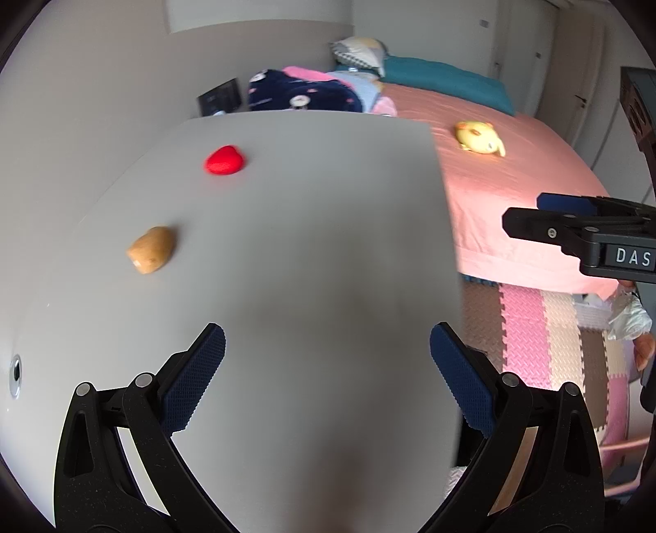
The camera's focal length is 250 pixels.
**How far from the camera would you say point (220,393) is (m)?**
Somewhere near 0.128 meters.

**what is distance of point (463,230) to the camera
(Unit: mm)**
Its depth is about 813 millimeters.

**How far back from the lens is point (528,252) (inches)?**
Its depth is about 30.7 inches.

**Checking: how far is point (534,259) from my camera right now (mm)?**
The camera is 792 millimeters from point (534,259).

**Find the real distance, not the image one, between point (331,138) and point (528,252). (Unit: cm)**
About 93.2 centimeters, straight-line.

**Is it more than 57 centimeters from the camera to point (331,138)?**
no

